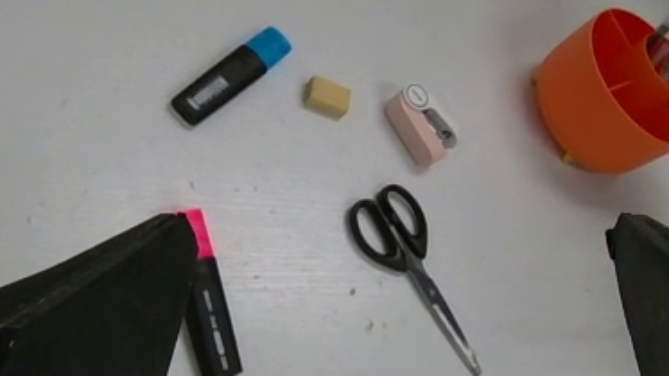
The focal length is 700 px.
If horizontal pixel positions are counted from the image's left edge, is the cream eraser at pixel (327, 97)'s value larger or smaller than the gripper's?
Smaller.
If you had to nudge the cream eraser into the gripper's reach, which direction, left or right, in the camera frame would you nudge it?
Right.
